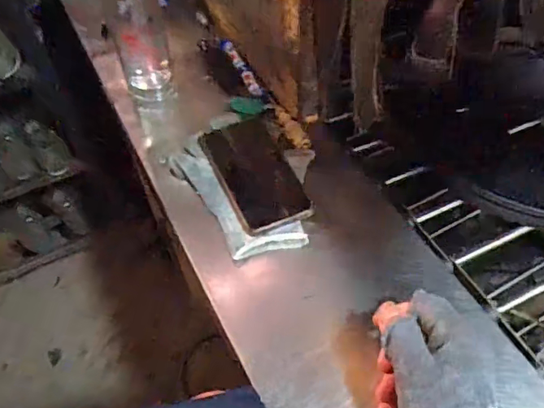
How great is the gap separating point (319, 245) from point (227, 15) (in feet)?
1.327

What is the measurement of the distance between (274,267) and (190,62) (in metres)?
0.344

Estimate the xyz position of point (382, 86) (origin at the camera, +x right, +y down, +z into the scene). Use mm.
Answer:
(128, -136, 587)

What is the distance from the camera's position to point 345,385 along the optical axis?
43.6cm

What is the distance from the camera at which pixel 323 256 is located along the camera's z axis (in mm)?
511

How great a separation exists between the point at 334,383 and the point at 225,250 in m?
0.163

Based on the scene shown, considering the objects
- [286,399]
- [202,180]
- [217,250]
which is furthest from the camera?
[202,180]

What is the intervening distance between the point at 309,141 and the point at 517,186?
269mm

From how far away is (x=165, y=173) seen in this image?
588 millimetres

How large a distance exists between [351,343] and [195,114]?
36.9 cm

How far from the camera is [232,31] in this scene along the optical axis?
75.5 cm

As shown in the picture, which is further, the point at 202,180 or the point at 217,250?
the point at 202,180

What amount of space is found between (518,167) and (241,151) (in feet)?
1.127

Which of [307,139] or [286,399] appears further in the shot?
[307,139]

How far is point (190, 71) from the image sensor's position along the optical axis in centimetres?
69.7

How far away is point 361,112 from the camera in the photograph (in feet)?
1.931

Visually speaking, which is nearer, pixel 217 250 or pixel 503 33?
pixel 217 250

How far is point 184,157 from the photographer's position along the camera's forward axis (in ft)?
1.936

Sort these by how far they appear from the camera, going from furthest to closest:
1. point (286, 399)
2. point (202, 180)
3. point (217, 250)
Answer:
point (202, 180) → point (217, 250) → point (286, 399)

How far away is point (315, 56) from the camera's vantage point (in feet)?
1.811

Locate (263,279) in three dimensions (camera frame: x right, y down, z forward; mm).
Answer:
(-9, 73, 493)

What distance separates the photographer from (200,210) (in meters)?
0.544

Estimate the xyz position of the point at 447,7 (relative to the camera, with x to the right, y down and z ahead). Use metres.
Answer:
(0.198, -0.222, 0.570)
